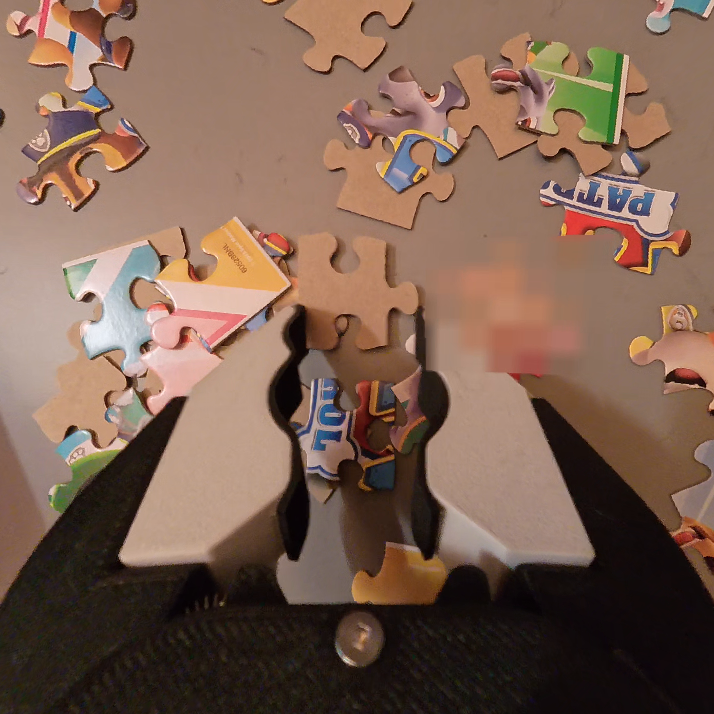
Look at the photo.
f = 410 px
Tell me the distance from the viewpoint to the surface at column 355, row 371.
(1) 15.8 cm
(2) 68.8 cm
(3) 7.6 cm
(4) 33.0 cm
(1)
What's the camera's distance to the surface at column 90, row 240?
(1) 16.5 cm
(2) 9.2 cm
(1)
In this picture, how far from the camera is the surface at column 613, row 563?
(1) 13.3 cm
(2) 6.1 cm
(2)
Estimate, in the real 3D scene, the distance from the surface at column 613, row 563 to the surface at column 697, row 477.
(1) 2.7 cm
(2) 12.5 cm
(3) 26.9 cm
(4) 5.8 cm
(2)
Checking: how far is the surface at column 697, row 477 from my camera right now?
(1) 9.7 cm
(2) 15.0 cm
(2)
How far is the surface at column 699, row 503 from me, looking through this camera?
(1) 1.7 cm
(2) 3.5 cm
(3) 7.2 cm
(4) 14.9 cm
(4)
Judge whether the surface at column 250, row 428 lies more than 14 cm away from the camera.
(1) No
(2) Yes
(1)
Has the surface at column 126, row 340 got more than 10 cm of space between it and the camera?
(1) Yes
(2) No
(1)
